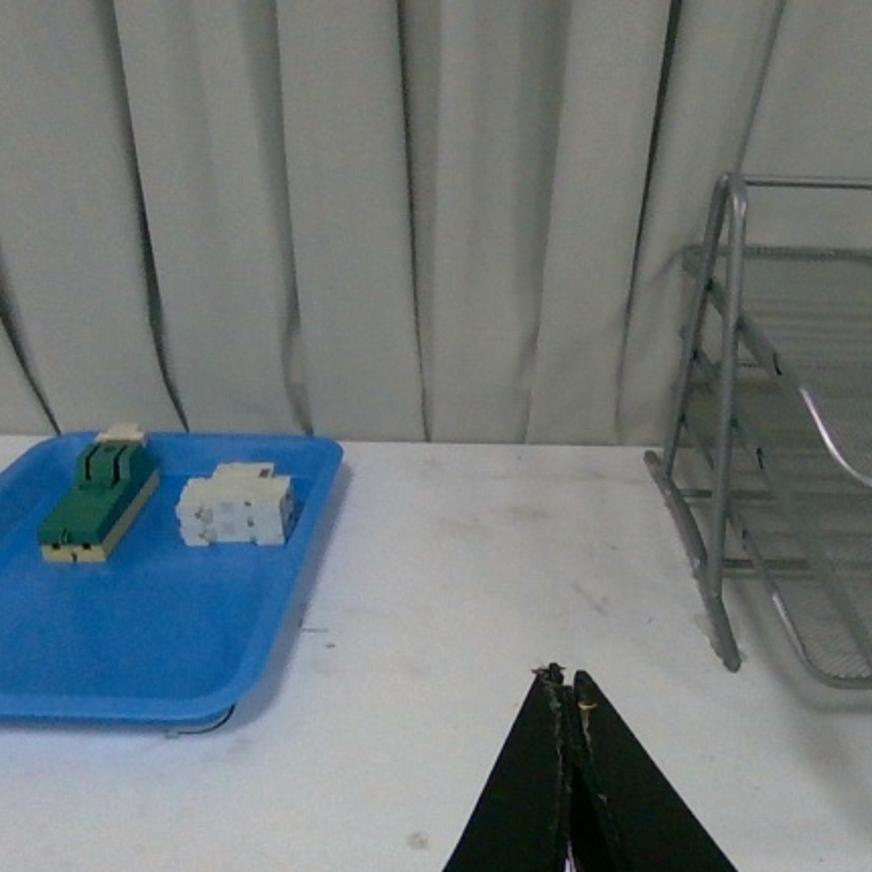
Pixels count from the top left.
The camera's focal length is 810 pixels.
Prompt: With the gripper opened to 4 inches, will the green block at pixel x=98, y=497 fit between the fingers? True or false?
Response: True

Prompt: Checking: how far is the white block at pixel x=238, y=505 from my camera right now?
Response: 23.1 inches

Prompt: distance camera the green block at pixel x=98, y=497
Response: 24.0 inches

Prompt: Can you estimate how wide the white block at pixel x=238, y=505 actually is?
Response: 3.3 inches

